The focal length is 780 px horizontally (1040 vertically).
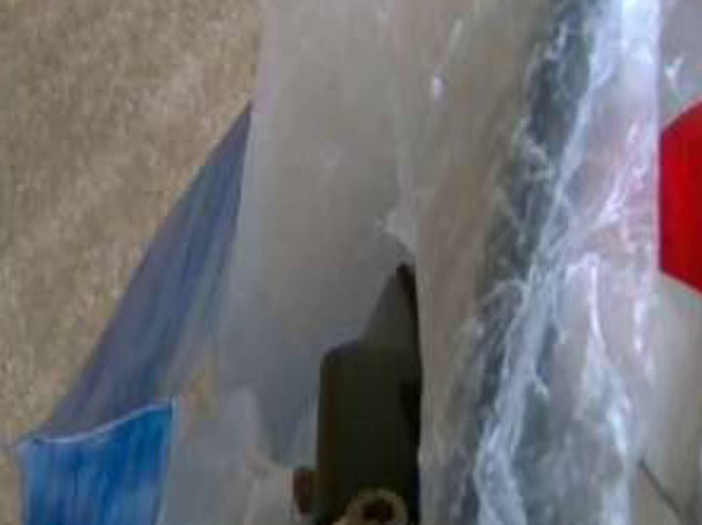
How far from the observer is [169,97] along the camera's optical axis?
48.3cm

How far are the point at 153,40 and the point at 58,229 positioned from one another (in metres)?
0.112

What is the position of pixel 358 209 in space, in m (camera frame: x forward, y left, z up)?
(0.154, -0.001, 0.008)

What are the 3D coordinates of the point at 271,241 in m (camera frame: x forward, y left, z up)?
(0.170, 0.017, 0.003)

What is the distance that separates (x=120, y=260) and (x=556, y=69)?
37.7cm

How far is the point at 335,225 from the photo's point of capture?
0.158m

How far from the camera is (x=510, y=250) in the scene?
0.329 ft

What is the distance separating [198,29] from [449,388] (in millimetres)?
434

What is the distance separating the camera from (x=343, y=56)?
0.520ft

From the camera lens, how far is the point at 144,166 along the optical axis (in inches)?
18.26

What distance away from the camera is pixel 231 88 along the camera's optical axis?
1.623 ft

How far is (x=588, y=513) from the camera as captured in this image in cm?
9.4

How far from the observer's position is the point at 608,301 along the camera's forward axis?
0.330 ft

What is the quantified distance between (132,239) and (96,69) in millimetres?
86

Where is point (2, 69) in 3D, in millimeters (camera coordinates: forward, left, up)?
(460, 204, 84)

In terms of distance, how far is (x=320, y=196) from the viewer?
16.1cm
